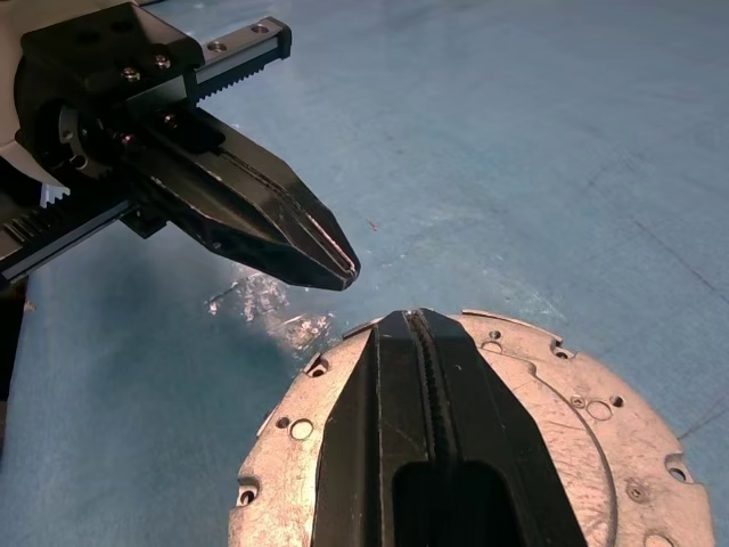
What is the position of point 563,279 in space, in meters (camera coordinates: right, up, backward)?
(0.085, -0.002, -0.186)

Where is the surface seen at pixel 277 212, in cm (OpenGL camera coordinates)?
(-2.1, 1.5, -11.2)

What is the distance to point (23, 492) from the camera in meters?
0.155

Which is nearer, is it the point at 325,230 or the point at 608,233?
the point at 325,230

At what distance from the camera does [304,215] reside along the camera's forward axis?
0.380ft

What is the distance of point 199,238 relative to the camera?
4.86 inches

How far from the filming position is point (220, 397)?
0.170m

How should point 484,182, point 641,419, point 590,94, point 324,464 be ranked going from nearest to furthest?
point 324,464 → point 641,419 → point 484,182 → point 590,94

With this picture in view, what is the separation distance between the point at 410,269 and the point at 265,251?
9.4cm

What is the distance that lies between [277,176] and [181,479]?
10.8cm

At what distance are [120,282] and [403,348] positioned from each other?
0.633ft

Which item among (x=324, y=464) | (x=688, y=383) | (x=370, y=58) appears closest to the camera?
(x=324, y=464)

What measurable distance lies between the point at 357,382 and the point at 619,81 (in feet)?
1.046

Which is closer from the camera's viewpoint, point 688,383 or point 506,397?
point 506,397

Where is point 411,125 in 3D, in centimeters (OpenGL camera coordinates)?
(3.4, 9.6, -29.0)

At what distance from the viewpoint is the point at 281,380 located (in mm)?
171

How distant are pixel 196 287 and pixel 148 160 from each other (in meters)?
0.104

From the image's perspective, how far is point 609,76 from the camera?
30.4 cm

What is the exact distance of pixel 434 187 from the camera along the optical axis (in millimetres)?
241

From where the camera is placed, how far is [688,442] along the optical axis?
0.442 feet

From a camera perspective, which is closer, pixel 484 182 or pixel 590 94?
pixel 484 182

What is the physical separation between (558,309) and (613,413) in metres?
0.081

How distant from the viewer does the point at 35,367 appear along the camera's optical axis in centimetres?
19.3
